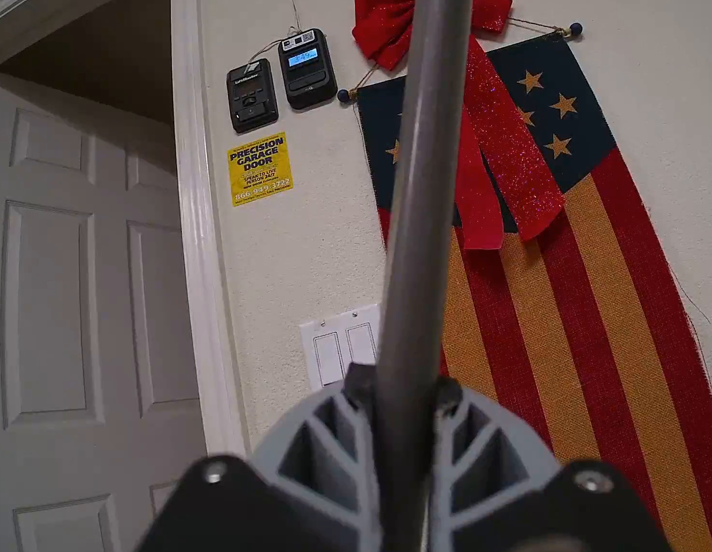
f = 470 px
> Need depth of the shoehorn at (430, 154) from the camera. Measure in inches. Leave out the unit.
4.1
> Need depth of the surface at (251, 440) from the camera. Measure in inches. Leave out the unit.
7.3
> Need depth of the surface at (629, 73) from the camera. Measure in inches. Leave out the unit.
6.7
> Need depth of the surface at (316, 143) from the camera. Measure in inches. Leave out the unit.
8.1
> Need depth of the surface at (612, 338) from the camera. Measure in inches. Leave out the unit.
5.8
